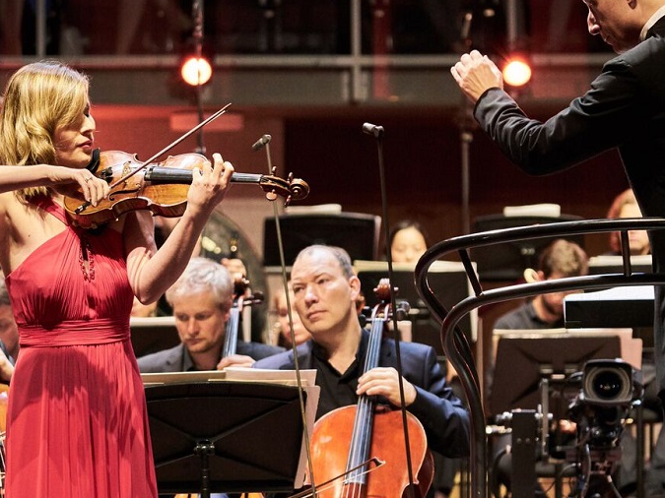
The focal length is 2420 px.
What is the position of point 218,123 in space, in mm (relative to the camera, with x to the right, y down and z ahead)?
(-917, -1008, 19417)

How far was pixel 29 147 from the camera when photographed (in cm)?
552

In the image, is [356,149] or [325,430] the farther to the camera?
[356,149]

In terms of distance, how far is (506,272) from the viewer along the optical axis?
13.7 m

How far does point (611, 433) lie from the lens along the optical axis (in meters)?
8.35

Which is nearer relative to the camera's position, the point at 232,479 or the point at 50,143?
the point at 50,143

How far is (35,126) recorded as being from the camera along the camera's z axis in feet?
18.2

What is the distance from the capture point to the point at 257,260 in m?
16.2

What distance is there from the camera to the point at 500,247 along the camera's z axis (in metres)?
13.6

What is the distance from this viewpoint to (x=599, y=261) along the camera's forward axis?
34.6 feet

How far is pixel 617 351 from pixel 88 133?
4762 mm

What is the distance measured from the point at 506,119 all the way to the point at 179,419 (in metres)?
2.24

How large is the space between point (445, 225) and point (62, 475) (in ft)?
52.6

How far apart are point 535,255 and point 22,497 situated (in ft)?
29.3

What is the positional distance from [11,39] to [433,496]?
10.9 metres

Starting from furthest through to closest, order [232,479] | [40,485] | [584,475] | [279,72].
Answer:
1. [279,72]
2. [584,475]
3. [232,479]
4. [40,485]

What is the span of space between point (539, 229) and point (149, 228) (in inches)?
79.7

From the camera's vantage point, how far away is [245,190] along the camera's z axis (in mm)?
20057

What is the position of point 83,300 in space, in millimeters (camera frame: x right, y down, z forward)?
(-560, 116, 5448)

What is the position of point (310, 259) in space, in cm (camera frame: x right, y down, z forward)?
(-8, 4, 870)

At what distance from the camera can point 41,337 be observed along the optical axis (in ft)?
17.8

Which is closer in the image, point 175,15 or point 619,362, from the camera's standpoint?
point 619,362

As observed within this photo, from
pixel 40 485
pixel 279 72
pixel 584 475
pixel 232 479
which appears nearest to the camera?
pixel 40 485
